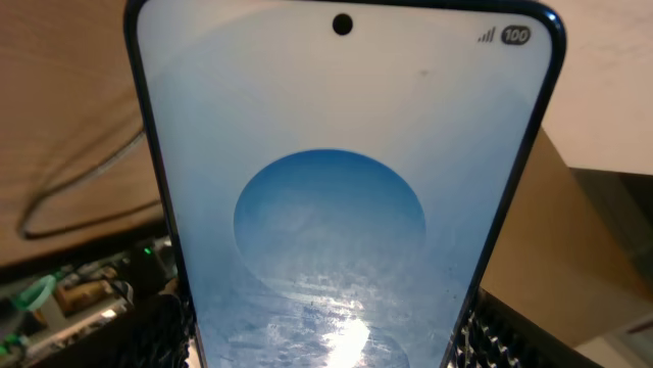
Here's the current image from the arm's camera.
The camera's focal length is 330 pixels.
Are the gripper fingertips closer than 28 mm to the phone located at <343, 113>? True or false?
false
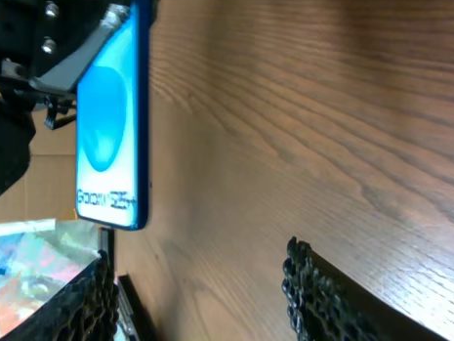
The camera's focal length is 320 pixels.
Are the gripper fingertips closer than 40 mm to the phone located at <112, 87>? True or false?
false
